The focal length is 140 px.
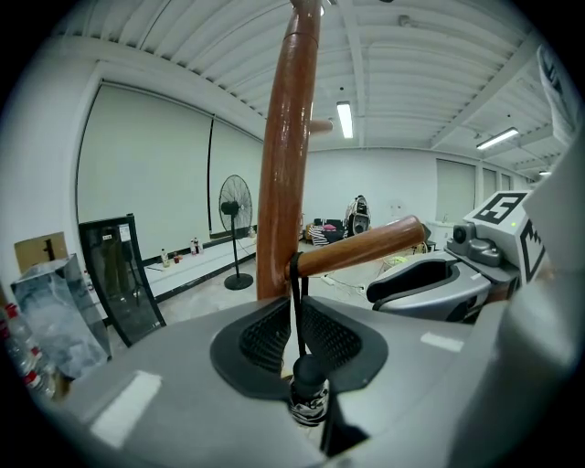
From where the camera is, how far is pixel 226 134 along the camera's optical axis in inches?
74.08

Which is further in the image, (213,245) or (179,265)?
(213,245)

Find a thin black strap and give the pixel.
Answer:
(296, 303)

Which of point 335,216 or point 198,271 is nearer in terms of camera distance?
point 198,271

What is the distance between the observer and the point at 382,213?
10.212 feet

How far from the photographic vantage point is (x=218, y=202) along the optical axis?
200.0 cm

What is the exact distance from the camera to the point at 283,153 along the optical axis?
0.299 feet

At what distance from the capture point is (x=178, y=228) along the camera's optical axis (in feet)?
4.824

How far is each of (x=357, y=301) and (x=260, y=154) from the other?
3191 millimetres

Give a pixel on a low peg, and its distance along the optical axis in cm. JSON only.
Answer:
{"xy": [361, 246], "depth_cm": 8.8}

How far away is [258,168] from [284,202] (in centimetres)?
306.3

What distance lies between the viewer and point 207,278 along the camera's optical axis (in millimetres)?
1734

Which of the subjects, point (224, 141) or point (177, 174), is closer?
point (177, 174)

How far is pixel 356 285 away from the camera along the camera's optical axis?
1.649 metres

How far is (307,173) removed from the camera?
3.735m

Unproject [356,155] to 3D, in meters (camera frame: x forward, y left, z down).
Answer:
(3.131, -1.601, -2.025)

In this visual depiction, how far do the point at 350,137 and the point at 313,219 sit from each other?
2.282 m

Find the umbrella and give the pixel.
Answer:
(309, 396)

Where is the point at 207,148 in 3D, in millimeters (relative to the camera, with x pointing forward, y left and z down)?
(1662, 1286, -1269)

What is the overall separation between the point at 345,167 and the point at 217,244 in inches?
136.54
